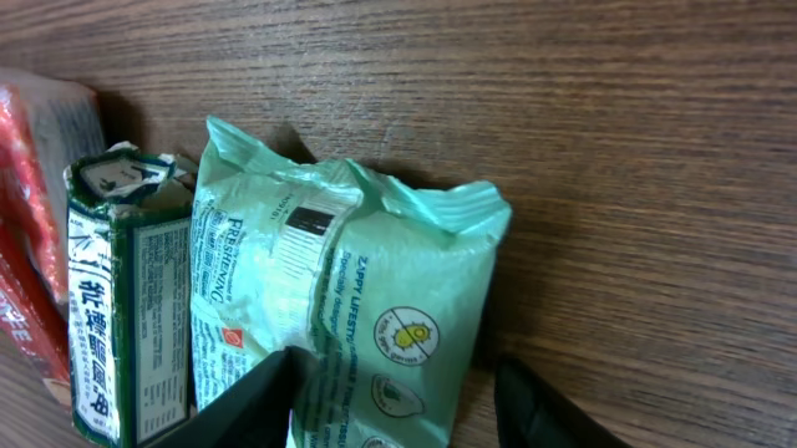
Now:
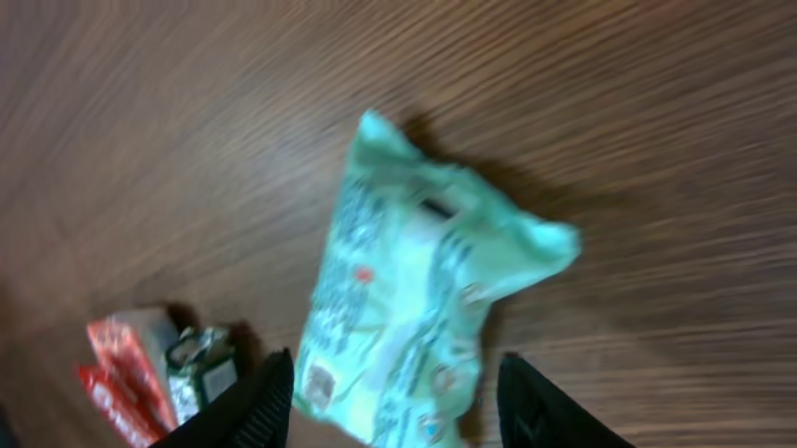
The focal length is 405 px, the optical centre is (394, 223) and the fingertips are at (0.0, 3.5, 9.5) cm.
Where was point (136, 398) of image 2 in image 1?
[2, 219]
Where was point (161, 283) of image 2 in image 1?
[93, 49]
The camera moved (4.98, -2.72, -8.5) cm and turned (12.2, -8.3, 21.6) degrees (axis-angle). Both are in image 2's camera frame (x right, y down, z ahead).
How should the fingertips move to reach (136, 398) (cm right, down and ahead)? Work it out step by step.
Same point in image 1: (2, 219)
Lens distortion: small
Without the rotation = (2, 219) rotated by (-12.2, 8.3, -21.6) degrees = (123, 427)
Disparity in y = 427 - 398 = 29 px
Pixels from centre = 427 - 223 = 204 px
Depth = (focal length · move down - pixels from centre · move ahead) / disparity = (405 · (-2.72) - 204 · (-8.5)) / 29 = (-1101.6 - (-1734)) / 29 = 632.4 / 29 = 21.8 cm
Right of the camera ≈ -14.1 cm
Down from the camera ≈ 9.6 cm
From the fingertips = (right, down, depth) - fingertips = (-14.1, 9.6, 21.8) - (0.0, 3.5, 9.5) = (-14.1, 6.1, 12.3) cm
Between the fingers? no
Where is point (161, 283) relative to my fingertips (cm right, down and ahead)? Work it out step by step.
Same point in image 1: (93, 49)
Lens distortion: small
Without the rotation = (93, 49) rotated by (-12.2, 8.3, -21.6) degrees = (162, 248)
Disparity in y = 248 - 283 = -35 px
Pixels from centre = 248 - 223 = 25 px
Depth = (focal length · move down - pixels from centre · move ahead) / disparity = (405 · (-2.72) - 25 · (-8.5)) / (-35) = (-1101.6 - (-212.5)) / (-35) = -889.1 / (-35) = 25.4 cm
Right of the camera ≈ -14.8 cm
Down from the camera ≈ 3.8 cm
From the fingertips = (right, down, depth) - fingertips = (-14.8, 3.8, 25.4) - (0.0, 3.5, 9.5) = (-14.8, 0.3, 15.9) cm
Between the fingers? no
